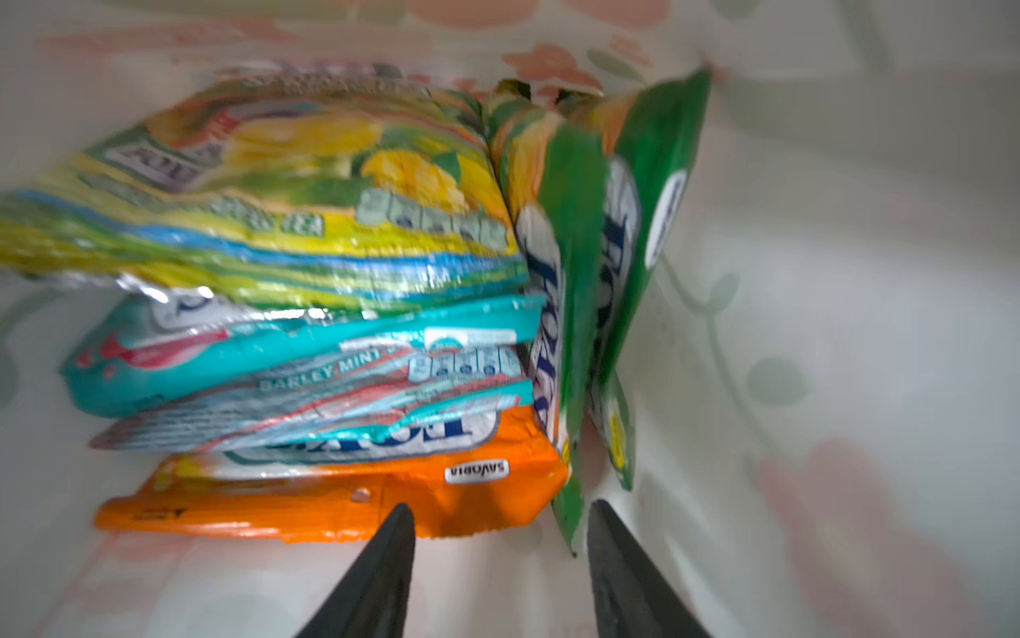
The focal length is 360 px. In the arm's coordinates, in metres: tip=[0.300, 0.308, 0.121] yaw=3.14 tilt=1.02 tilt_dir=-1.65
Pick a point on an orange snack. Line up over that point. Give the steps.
Orange snack: at (486, 488)
Going straight down, the gripper lands at: (484, 528)
Offset right in the image ≈ 0.001 m
Offset up in the image ≈ 0.013 m
Image right, in the arm's axes = (cos(yaw), sin(yaw)) = (cos(3.14), sin(3.14)) = (-1.000, 0.002)
Image up, in the arm's axes = (-sin(yaw), cos(yaw)) = (-0.002, -1.000)
Move = offset right × image right + offset up × image up = 0.001 × (-1.000, 0.002) + 0.013 × (-0.002, -1.000) = (-0.001, -0.013) m
Goal = tip + move = (0.300, 0.308) + (-0.001, -0.013) = (0.299, 0.295) m
Distance to move = √((-0.001)² + (-0.013)²) = 0.013 m
Lined up before moving (within 0.02 m)? 0.013 < 0.02, so yes
